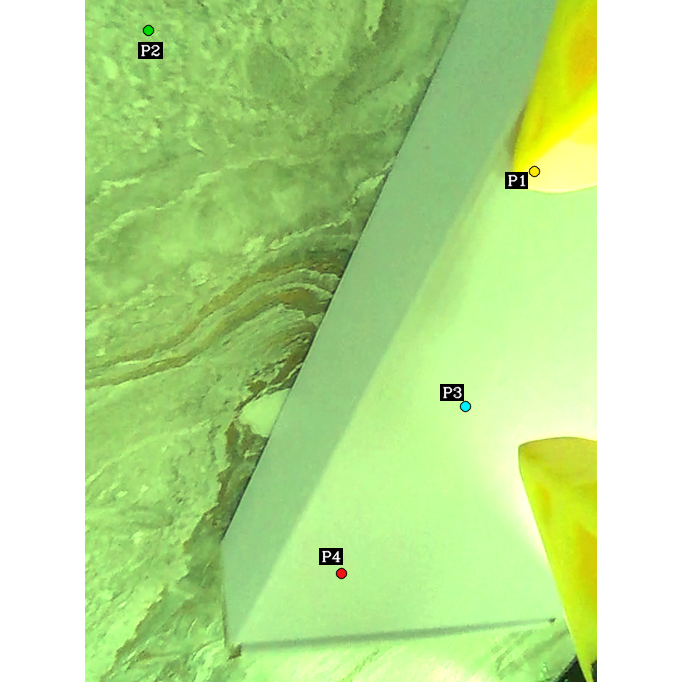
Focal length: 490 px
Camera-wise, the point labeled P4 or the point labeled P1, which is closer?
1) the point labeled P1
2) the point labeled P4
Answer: 1
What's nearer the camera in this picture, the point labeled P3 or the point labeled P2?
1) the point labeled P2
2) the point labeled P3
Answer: 1
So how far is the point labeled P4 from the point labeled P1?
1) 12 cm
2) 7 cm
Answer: 1
